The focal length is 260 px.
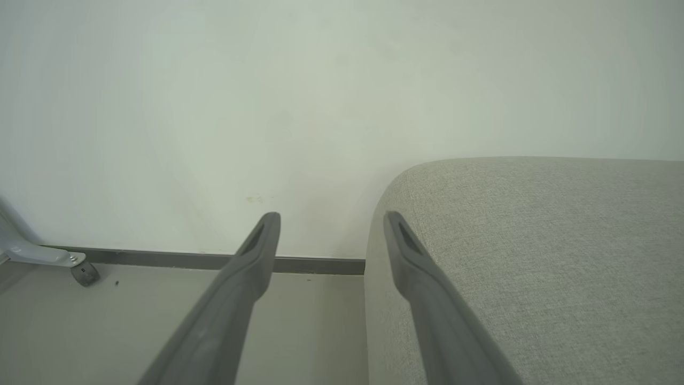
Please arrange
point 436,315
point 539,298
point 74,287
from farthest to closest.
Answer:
point 74,287 → point 539,298 → point 436,315

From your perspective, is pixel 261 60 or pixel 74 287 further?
pixel 74 287

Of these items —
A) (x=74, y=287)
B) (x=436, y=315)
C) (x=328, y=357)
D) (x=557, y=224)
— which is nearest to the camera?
(x=436, y=315)

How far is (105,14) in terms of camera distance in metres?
0.353

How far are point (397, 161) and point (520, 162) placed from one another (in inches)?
7.15

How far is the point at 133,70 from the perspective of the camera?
0.397 m

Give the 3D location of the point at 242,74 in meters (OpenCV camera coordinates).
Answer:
(-0.154, -0.209, 0.392)

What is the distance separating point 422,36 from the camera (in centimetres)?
34.7

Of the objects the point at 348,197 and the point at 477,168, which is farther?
the point at 348,197

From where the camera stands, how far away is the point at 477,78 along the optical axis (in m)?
0.371

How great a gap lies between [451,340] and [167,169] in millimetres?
580

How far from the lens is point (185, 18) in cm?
35.4

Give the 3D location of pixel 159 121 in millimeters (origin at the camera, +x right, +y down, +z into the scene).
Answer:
(-320, -157, 442)

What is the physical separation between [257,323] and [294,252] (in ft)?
0.544

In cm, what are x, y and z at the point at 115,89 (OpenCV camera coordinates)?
(-38.0, -20.4, 41.5)

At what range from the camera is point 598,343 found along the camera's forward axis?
0.140 metres

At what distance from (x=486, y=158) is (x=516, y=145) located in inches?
4.06

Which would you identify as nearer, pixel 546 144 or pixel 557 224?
pixel 557 224

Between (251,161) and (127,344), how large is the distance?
1.440 ft

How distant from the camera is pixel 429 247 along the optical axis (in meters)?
0.241

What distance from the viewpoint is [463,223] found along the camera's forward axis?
0.244 m

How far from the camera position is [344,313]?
0.552 metres

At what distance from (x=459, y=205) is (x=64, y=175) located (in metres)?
0.755
